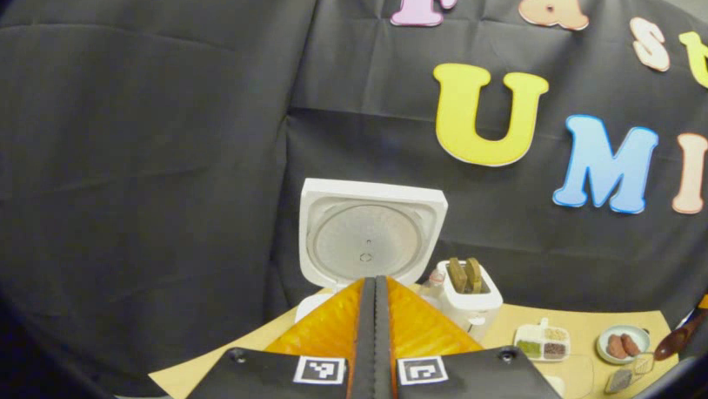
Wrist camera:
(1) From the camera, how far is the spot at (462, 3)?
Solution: 27.0in
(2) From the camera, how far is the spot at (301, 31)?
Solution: 35.8in
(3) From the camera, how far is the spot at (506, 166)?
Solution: 28.8in
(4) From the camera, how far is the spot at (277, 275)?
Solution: 43.7in
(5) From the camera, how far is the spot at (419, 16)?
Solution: 30.1in
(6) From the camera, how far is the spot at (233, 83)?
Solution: 29.2in
